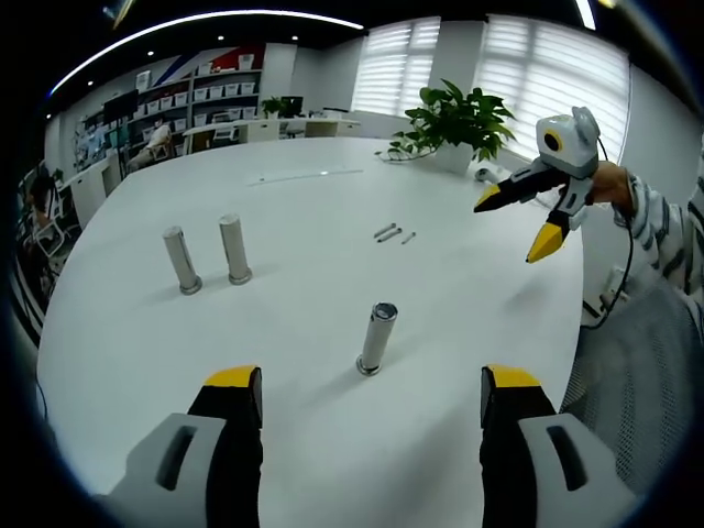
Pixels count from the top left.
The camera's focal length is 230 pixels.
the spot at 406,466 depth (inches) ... 4.1
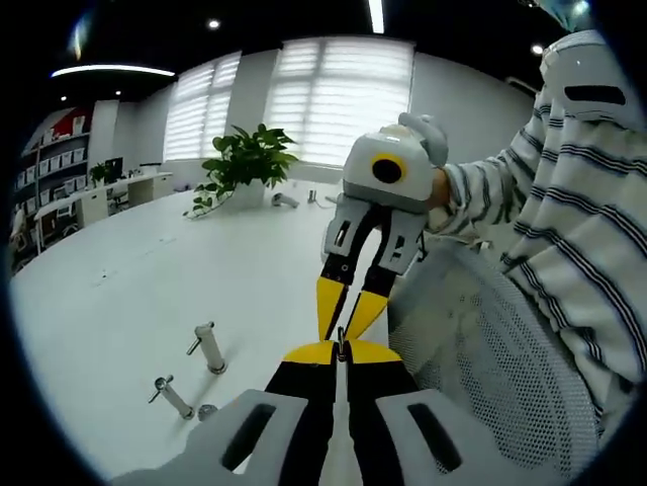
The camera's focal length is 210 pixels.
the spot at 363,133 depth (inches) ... 85.2
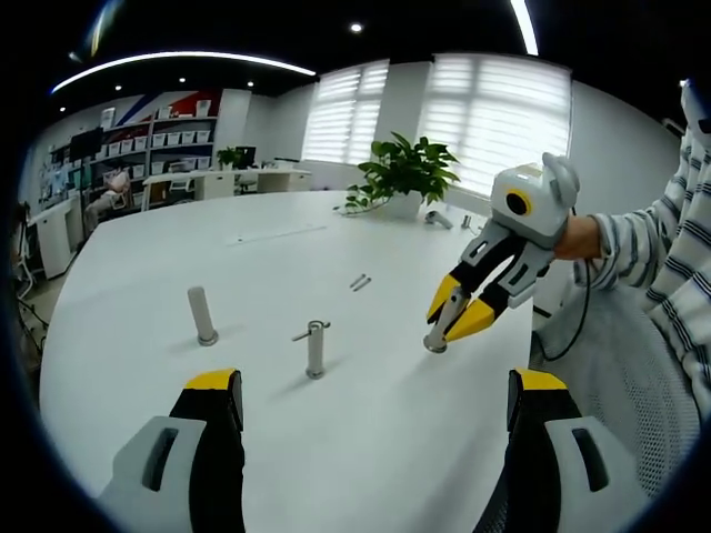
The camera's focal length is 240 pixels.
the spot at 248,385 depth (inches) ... 7.0
